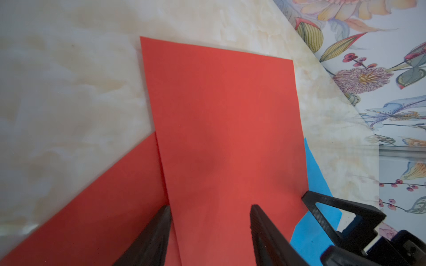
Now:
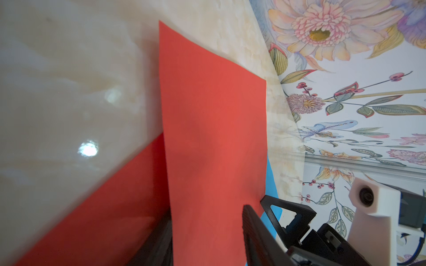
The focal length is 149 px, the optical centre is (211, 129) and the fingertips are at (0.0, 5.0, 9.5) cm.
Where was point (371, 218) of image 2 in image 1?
out of view
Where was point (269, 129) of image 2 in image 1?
[317, 119]
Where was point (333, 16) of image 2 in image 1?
out of view
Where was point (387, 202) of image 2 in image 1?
out of view
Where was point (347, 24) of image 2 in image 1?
out of view
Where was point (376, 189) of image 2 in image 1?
out of view
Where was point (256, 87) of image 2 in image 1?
[279, 71]
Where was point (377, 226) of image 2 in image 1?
out of view
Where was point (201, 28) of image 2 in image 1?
[200, 24]
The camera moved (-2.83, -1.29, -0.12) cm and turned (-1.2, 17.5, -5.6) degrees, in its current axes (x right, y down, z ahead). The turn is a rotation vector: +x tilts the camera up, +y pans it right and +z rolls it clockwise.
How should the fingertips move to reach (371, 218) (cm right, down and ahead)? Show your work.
Match in image 1: out of view, so can't triangulate
Depth ≈ 15.1 cm
Right of the camera ≈ 16.3 cm
Down from the camera ≈ 8.5 cm
From the fingertips = (right, down, depth) - fingertips = (16.3, 8.5, 15.1) - (0.0, 5.0, 9.5) = (16.3, 3.5, 5.6) cm
Would closing now pinch that exact spot? no
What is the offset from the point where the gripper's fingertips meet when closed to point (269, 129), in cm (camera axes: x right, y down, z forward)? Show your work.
Match in image 1: (317, 119)
Lens distortion: small
Without the rotation = (317, 119) rotated by (1.2, -17.5, 5.6) degrees = (260, 124)
Parallax in x = 260 - 269 = -9 px, too small to triangulate
Depth ≈ 25.0 cm
Right of the camera = (x - centre x) × depth / focal length = (269 - 211) × 25.0 / 149 = 9.7 cm
Down from the camera = (y - centre y) × depth / focal length = (129 - 129) × 25.0 / 149 = 0.0 cm
From the fingertips = (right, down, depth) - fingertips = (9.7, 0.0, 25.0) - (0.0, 5.0, 9.5) = (9.7, -5.0, 15.5) cm
Would closing now pinch that exact spot? no
